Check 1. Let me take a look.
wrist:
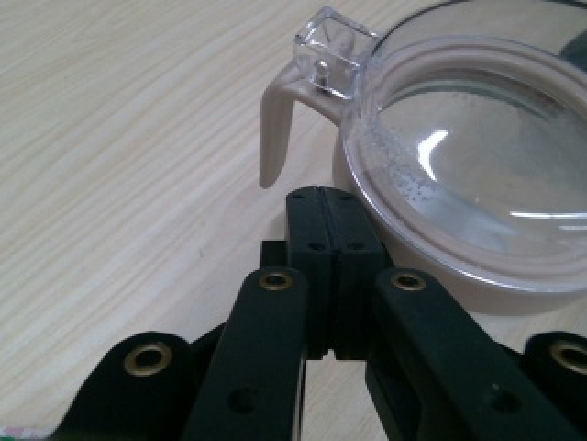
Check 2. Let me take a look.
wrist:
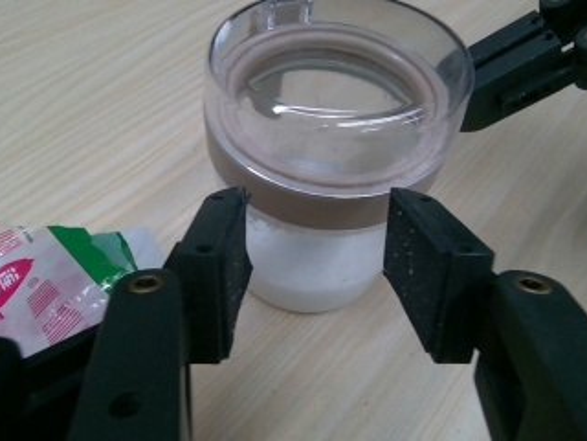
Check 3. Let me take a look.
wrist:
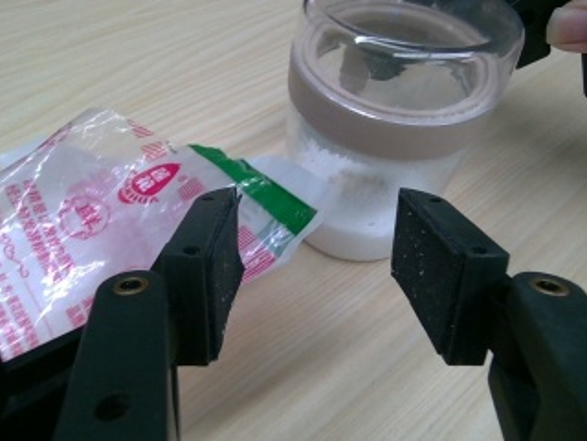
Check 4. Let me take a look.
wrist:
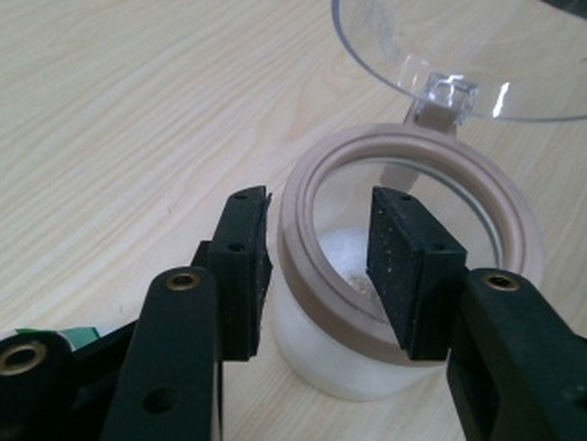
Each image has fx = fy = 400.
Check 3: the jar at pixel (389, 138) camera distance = 14 cm
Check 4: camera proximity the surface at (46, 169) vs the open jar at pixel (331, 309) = the open jar at pixel (331, 309)
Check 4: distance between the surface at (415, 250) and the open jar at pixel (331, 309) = 3 cm
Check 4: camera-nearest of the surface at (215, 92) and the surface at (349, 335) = the surface at (349, 335)
